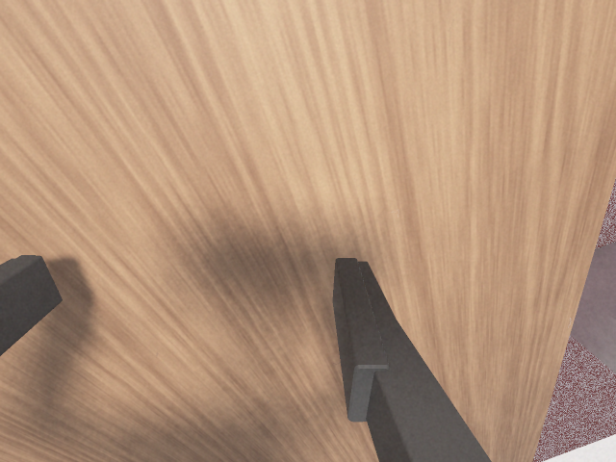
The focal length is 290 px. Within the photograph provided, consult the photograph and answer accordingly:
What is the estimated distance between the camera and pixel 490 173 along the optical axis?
0.396 feet

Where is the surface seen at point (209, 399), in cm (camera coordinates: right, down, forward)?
(-5.6, 9.6, 16.3)

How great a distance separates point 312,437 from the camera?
0.21 m

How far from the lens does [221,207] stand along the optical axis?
0.348 feet

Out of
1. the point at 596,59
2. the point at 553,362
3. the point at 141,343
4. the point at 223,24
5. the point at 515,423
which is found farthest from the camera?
the point at 515,423

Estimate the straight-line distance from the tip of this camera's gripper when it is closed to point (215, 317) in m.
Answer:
0.05

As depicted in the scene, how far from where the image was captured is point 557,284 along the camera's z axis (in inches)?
6.64

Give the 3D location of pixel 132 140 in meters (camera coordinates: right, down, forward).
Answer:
(-0.055, -0.028, 0.090)

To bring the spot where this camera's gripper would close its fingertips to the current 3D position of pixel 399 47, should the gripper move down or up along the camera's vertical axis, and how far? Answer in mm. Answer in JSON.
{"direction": "up", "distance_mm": 74}

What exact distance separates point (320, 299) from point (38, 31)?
13.1 centimetres

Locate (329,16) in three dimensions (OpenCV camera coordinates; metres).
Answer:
(0.006, -0.062, 0.083)

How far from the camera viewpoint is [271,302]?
0.14m

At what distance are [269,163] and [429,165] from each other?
63mm

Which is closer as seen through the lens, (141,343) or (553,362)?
(141,343)

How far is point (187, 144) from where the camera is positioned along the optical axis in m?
0.09

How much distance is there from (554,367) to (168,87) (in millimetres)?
308

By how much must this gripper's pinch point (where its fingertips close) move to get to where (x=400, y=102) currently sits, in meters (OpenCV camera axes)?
(0.069, -0.060, 0.006)

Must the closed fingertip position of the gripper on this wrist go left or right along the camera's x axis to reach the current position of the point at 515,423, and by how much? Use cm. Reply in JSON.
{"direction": "right", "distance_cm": 22.9}

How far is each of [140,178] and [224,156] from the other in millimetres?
29

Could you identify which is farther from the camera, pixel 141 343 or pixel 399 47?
pixel 141 343

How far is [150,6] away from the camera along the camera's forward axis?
0.07 metres

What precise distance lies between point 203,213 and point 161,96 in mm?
40

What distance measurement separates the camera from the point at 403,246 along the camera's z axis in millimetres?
132

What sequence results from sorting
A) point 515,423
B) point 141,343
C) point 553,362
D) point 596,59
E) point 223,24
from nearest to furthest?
point 223,24, point 596,59, point 141,343, point 553,362, point 515,423

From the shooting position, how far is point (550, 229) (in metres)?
0.14

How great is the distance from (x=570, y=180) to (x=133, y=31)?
17.7 centimetres
